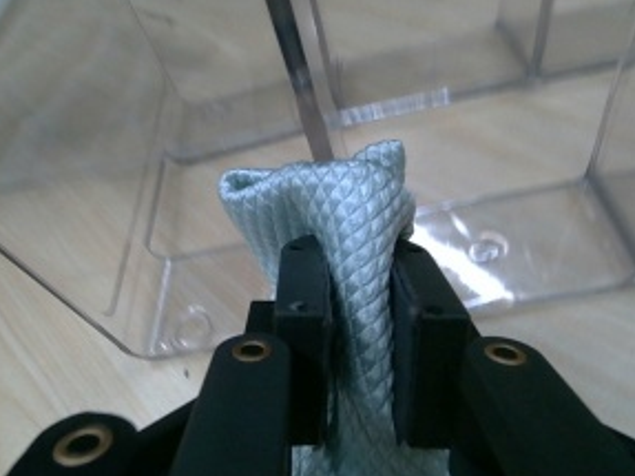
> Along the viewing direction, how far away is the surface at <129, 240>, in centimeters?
Around 19.9 cm.
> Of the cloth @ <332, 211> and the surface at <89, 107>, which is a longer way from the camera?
the surface at <89, 107>
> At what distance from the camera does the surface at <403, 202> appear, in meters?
Looks like 0.096 m.
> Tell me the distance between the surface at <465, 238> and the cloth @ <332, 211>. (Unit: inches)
I get 3.4 in.
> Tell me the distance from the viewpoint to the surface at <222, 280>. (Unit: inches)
Looks like 6.9 in.
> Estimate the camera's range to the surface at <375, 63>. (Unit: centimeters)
23.9 cm, roughly.
